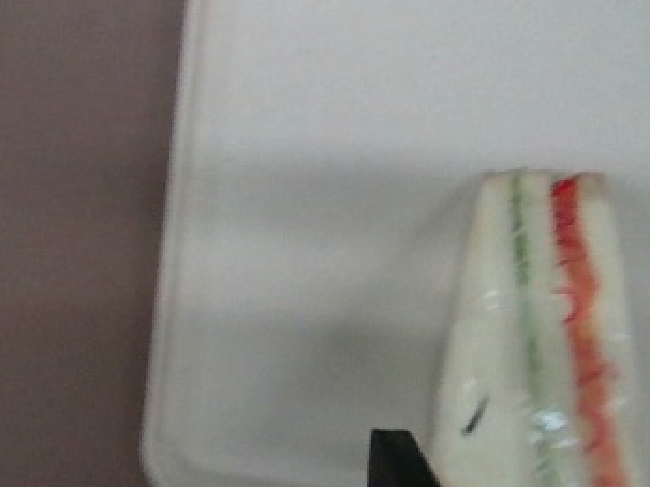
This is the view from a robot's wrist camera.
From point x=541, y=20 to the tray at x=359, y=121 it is 8.2 centimetres.
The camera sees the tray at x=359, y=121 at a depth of 35.2 centimetres.
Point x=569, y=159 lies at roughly 35.9 centimetres from the camera.
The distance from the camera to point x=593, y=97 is 35.2 centimetres.
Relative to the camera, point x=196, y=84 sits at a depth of 34.6 centimetres.
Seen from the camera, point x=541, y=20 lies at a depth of 34.2 centimetres.
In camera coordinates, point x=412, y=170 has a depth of 35.9 centimetres.
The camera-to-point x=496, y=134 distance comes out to 35.5 centimetres.
